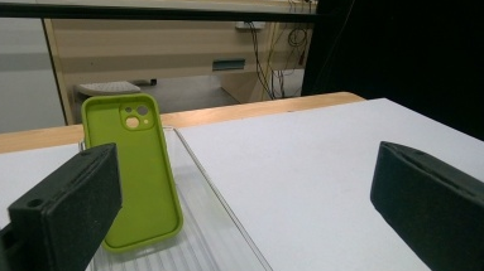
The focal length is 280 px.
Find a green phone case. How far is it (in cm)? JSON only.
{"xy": [121, 116], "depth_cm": 28.9}
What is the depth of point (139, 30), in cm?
133.7
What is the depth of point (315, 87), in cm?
163.2
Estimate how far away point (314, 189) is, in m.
0.349
